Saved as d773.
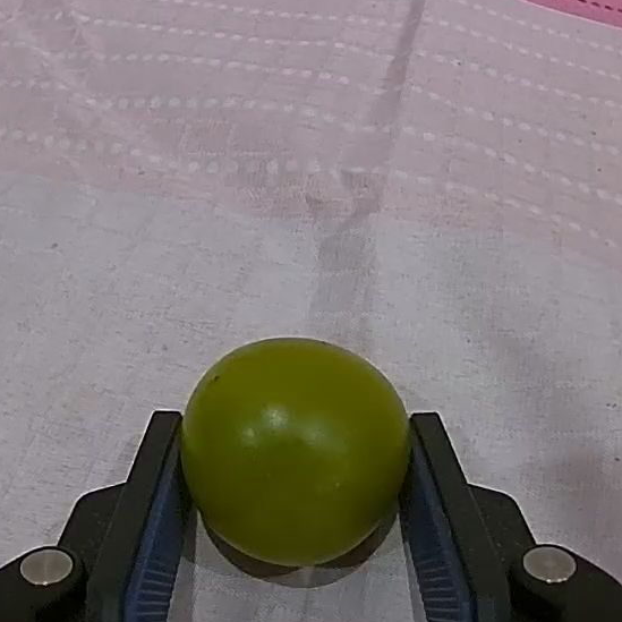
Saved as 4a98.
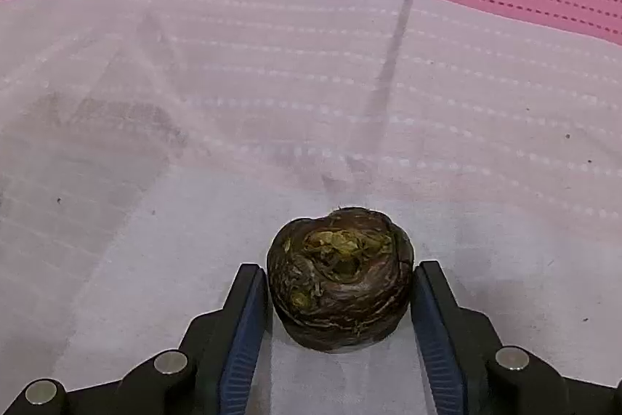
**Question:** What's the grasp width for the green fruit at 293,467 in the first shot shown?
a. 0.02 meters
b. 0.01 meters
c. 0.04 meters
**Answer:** c.

